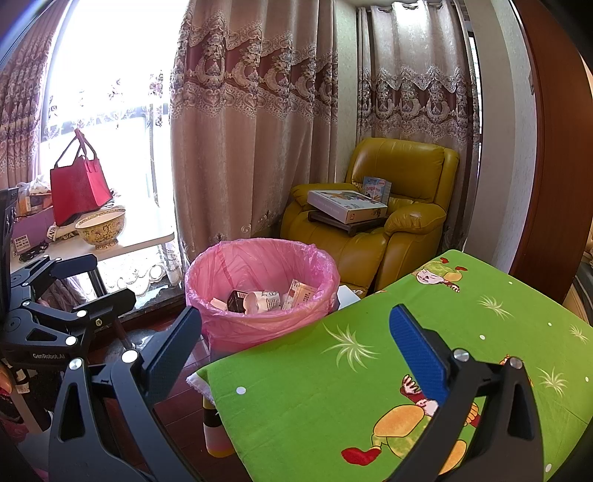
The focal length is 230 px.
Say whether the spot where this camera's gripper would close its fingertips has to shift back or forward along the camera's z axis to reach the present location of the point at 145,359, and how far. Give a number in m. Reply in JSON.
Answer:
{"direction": "back", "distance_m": 0.066}

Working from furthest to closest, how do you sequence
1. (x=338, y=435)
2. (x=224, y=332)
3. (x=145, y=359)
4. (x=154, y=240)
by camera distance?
(x=154, y=240) > (x=224, y=332) > (x=338, y=435) > (x=145, y=359)

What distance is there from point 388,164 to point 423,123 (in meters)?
0.535

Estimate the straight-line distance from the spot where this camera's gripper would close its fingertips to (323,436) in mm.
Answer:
139

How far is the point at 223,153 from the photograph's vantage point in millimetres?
1067

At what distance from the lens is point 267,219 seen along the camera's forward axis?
1.519 m

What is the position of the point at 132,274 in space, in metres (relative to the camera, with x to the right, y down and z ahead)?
(-0.951, 0.178, 1.075)

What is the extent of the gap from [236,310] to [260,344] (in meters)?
0.175

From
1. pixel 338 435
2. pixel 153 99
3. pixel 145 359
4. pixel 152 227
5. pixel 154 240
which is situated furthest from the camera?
pixel 153 99

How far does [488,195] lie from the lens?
3.496ft

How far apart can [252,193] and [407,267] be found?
0.930 meters

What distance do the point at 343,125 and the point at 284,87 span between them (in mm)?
654

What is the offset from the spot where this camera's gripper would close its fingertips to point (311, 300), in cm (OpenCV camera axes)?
(1.8, 3.5, 15.3)

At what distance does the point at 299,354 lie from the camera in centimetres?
24.3

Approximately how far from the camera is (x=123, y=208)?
0.484 meters

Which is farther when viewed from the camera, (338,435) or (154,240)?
(154,240)

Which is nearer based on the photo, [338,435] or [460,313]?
[338,435]

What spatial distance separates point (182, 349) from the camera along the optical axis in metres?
0.083

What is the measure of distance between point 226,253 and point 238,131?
3.059 feet

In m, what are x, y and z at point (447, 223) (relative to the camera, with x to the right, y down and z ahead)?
(1.147, -0.153, 1.457)

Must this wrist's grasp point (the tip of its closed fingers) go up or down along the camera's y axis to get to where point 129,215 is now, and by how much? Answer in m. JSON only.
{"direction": "up", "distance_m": 0.140}

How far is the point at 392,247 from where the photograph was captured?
0.966 metres

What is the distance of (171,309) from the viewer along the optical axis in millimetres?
1217

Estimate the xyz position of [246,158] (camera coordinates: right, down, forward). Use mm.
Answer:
(-276, -474, 1189)

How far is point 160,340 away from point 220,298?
1.223 feet

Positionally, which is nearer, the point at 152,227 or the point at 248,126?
the point at 152,227

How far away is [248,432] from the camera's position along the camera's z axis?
0.499 feet
